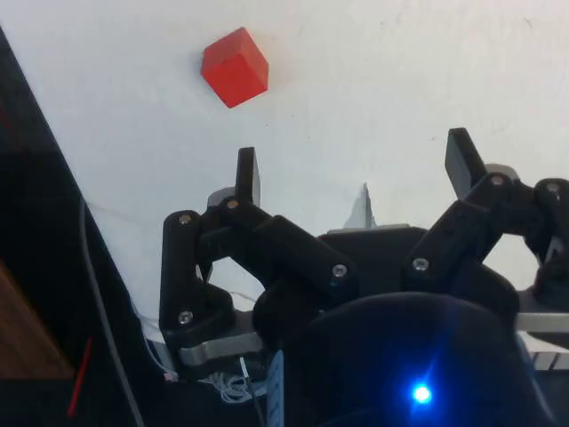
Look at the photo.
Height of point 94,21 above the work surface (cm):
0.0
